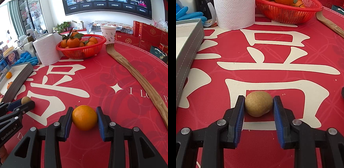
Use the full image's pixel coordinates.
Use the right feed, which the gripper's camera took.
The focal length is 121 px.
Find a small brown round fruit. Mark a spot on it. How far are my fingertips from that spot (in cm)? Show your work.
Where the fingertips would meet: pixel (258, 100), depth ~ 13.1 cm
Small brown round fruit: pixel (259, 105), depth ~ 10.4 cm
Forward = object depth - fingertip depth = 10.4 - 13.1 = -2.7 cm
Right of the fingertips ~ 0.1 cm
Down from the fingertips ~ -0.3 cm
Total distance = sqrt(forward**2 + right**2 + down**2) = sqrt((-2.7)**2 + 0.1**2 + (-0.3)**2) = 2.7 cm
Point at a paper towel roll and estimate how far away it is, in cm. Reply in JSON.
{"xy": [234, 1], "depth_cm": 16.8}
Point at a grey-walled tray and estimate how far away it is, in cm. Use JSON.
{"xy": [182, 61], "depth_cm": 12.8}
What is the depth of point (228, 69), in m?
0.157
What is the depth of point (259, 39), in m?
0.200
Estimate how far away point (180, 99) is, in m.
0.124
